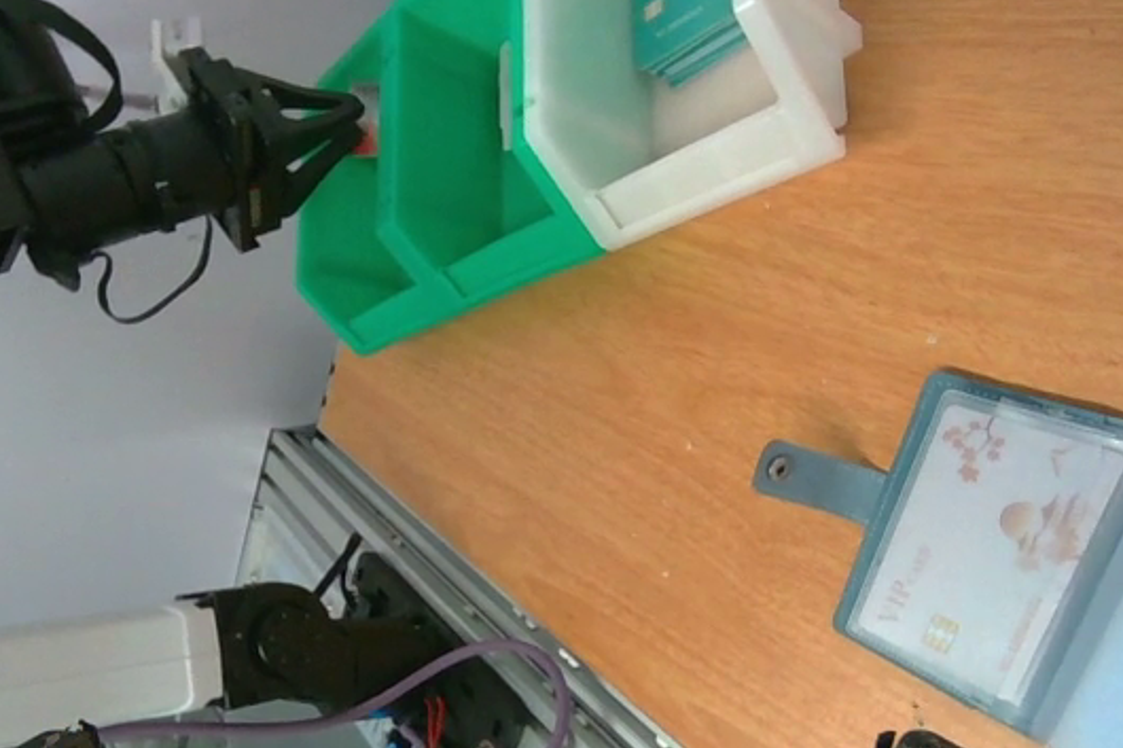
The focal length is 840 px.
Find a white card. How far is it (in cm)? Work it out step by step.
Position in the image: (1011, 490)
Edges: (924, 669), (1044, 417)
Span in the image = sqrt((1044 - 924)^2 + (669 - 417)^2) = 279 px
Actual span ≈ 9.3 cm
Distance from the camera = focal length * actual span / span in the image = 840 * 9.3 / 279 = 28.0 cm
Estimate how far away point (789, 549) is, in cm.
34.2
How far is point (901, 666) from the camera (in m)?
0.295
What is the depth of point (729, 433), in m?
0.370
